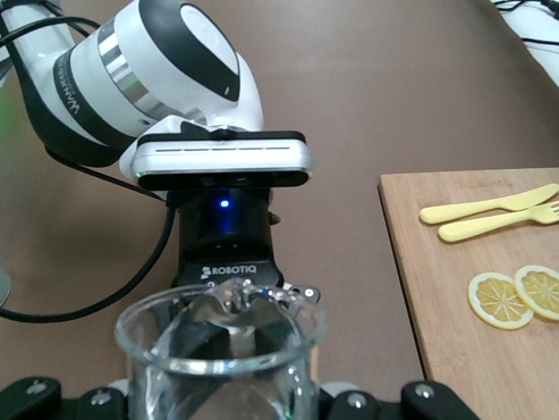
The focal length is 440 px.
Between the spot at pixel (104, 14) and the spot at pixel (144, 259), which is at greater depth?
[A] the spot at pixel (144, 259) [B] the spot at pixel (104, 14)
Answer: B
distance from camera to the spot at pixel (1, 162)?
[A] 60.7 cm [B] 36.0 cm
Answer: A
In this picture, how far from the camera is the spot at pixel (459, 22)?
[A] 84.5 cm [B] 42.9 cm
Answer: A
